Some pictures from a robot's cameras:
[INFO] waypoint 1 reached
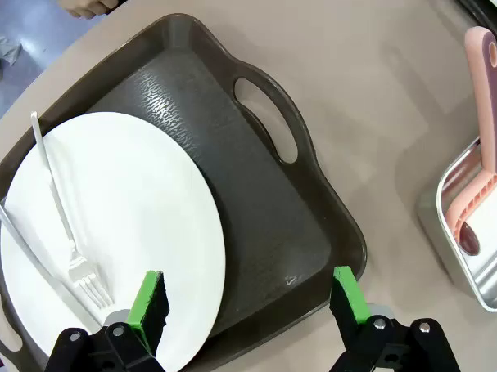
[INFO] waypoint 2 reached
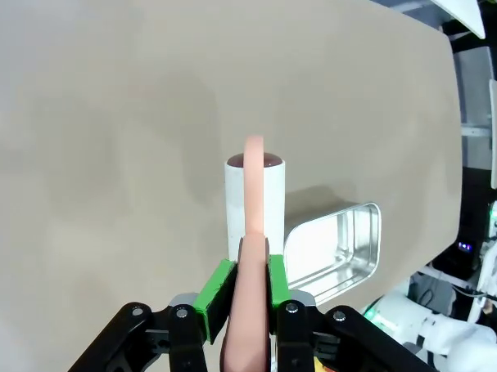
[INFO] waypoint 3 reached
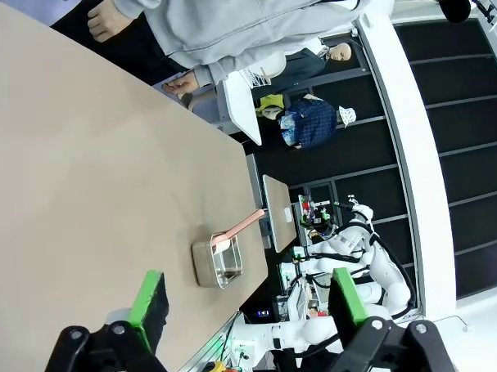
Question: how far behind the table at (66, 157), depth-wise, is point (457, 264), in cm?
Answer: 282

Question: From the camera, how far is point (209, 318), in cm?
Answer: 65

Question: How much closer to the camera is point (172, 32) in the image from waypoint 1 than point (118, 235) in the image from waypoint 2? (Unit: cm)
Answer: 5

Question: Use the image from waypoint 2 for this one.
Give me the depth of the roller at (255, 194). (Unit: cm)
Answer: 18

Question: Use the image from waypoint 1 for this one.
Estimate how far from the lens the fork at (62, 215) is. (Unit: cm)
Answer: 23

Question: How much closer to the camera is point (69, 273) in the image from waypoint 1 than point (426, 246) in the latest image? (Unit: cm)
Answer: 311

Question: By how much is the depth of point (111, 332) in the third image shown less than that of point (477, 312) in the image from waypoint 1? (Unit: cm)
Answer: 11

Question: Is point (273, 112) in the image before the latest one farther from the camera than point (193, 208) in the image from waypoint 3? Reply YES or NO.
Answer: NO

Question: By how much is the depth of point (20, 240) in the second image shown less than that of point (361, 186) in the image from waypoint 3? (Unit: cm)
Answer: 373

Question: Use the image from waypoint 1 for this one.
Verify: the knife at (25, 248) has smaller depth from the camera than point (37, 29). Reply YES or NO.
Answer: YES

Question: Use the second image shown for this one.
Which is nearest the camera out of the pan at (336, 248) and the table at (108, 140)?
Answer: table

